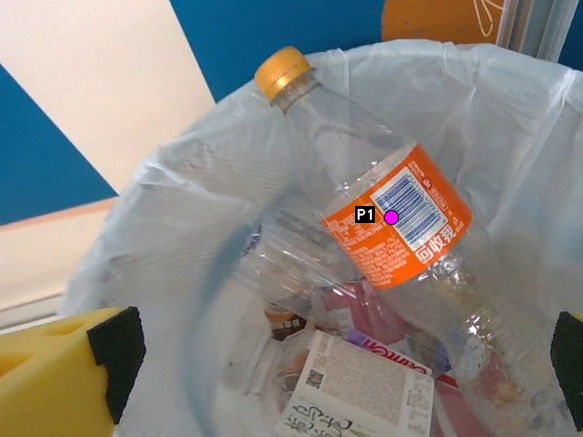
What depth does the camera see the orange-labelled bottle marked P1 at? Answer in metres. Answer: About 0.201 metres
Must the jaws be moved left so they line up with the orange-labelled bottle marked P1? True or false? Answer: False
